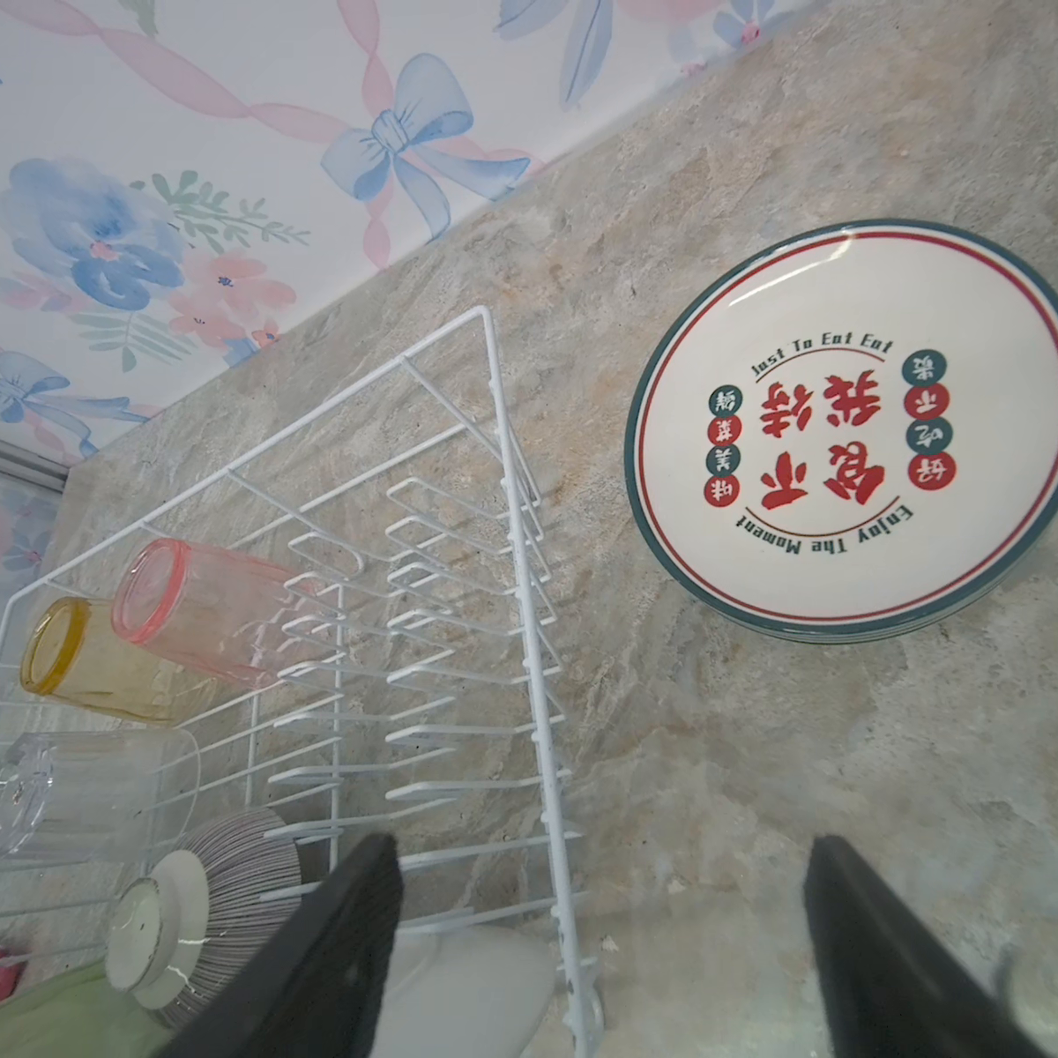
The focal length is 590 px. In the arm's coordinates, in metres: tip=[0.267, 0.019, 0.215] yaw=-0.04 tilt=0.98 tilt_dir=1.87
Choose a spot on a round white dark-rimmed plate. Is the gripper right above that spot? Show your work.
Round white dark-rimmed plate: at (854, 443)
Spot straight below the gripper: (804, 835)
Gap right in the image ~ 0.051 m
Gap up in the image ~ 0.161 m
Image right, in the arm's axes = (cos(yaw), sin(yaw)) = (cos(-0.04), sin(-0.04)) = (0.999, -0.040)
Image up, in the arm's axes = (-sin(yaw), cos(yaw)) = (0.040, 0.999)
Move = gap right * image right + gap up * image up = 0.051 * (0.999, -0.040) + 0.161 * (0.040, 0.999) = (0.057, 0.159) m
Target = tip + move = (0.267, 0.019) + (0.057, 0.159) = (0.324, 0.178) m
Distance to move = sqrt(0.057**2 + 0.159**2) = 0.169 m
Lined up (within 0.02 m)? 0.169 >= 0.02, so no
